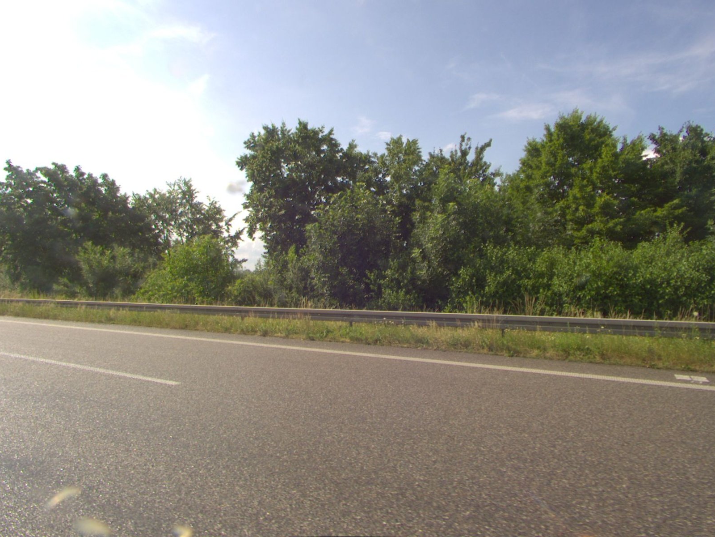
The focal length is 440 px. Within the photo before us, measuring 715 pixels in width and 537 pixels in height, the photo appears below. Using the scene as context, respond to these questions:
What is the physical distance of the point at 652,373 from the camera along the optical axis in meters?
7.55

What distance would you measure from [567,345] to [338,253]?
8.88 m

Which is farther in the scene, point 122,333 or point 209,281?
point 209,281

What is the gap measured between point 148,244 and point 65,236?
5422mm

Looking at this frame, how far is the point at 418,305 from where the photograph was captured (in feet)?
45.9

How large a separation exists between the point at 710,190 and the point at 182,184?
32094mm

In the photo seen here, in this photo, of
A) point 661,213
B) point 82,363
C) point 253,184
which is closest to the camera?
point 82,363

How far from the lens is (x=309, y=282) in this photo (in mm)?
16859

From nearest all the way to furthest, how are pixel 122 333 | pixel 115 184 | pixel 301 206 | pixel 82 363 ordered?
pixel 82 363, pixel 122 333, pixel 301 206, pixel 115 184

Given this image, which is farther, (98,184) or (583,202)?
(98,184)

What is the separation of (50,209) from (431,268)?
28.3 m

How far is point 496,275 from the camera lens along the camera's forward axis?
42.6 feet

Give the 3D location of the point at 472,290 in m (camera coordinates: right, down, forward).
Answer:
(3.40, 0.63, 13.12)

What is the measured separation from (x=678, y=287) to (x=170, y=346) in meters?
12.0

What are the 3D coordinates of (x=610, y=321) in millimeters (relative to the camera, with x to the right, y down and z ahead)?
(6270, 1268, 11112)

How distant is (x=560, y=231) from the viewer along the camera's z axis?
1737cm

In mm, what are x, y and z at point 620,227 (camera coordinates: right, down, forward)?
(8562, -1282, 14655)

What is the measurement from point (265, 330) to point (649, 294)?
9942mm

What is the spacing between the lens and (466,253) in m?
13.5

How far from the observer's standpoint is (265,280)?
17.6 meters

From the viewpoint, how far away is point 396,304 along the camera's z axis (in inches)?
550

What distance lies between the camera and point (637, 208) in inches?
630

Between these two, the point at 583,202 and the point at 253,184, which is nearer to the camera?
the point at 583,202
